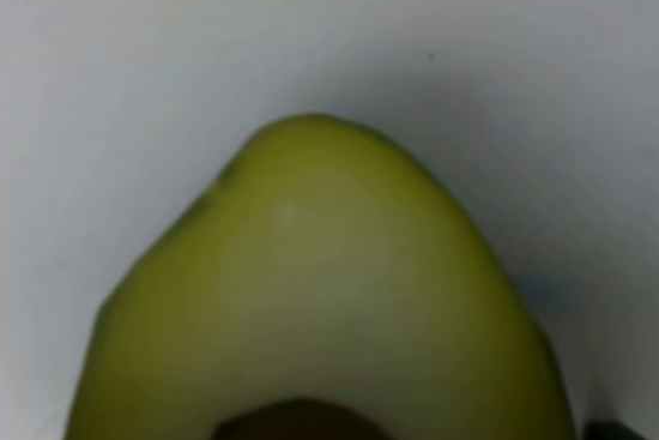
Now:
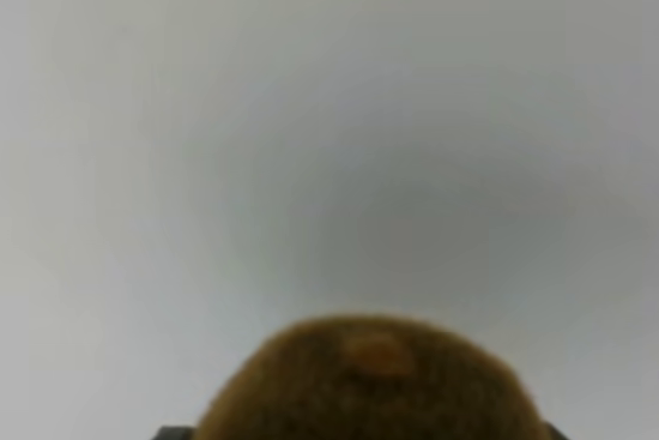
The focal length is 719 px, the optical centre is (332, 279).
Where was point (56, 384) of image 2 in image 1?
out of view
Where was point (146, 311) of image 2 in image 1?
out of view
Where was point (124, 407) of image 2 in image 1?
out of view
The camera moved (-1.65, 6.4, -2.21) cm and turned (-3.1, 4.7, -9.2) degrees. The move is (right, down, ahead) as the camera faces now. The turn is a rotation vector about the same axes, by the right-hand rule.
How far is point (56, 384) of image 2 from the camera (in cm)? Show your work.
Same point in image 1: out of view, so can't triangulate
Depth ≈ 18.9 cm
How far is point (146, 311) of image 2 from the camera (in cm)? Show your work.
Same point in image 1: out of view, so can't triangulate
Depth ≈ 18.1 cm
